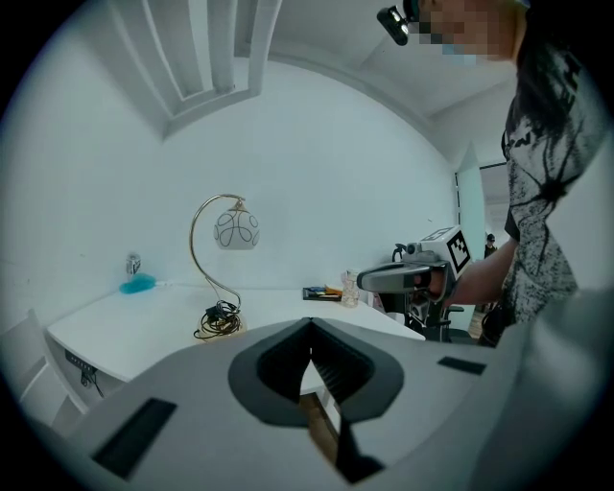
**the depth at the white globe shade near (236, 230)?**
approx. 35.0 cm

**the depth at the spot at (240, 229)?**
approx. 35.3 cm

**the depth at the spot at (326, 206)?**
approx. 86.8 cm

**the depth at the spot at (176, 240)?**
approx. 61.6 cm

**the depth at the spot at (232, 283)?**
approx. 72.4 cm

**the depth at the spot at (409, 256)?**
approx. 23.6 cm

